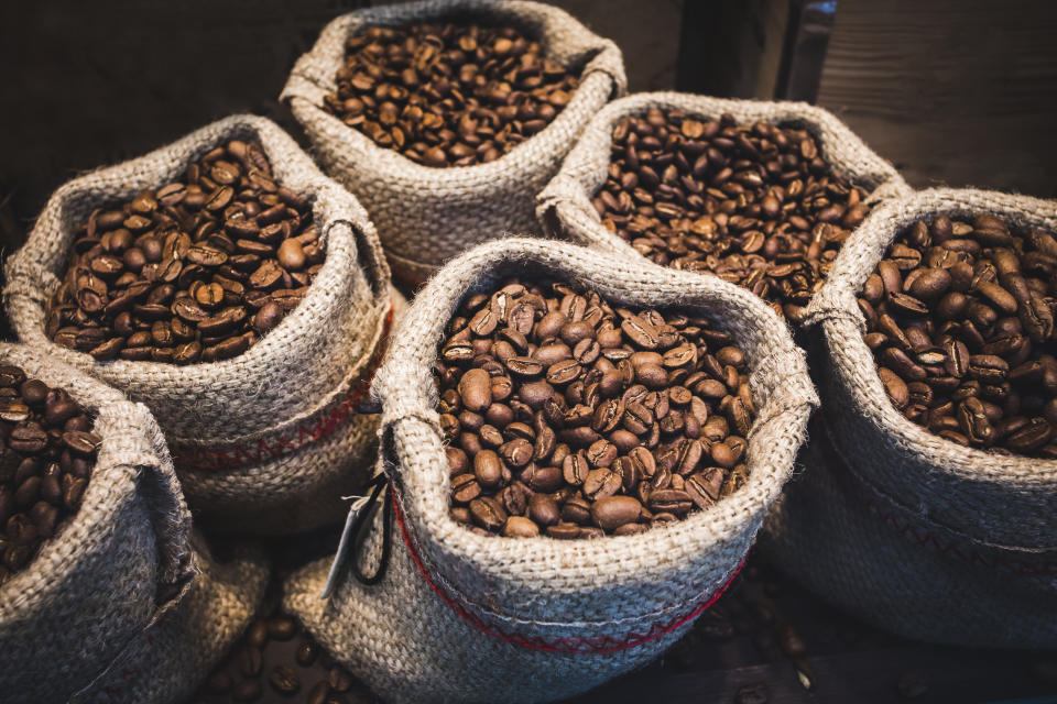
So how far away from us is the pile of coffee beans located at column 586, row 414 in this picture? Somewhere near 10.3 inches.
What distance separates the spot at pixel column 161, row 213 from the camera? About 12.2 inches from the camera.
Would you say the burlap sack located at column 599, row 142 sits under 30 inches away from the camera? Yes
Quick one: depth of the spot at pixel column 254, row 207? I'd estimate 12.1 inches.
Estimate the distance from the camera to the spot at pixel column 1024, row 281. 10.9 inches.
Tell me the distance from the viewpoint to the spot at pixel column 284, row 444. That's 11.4 inches.
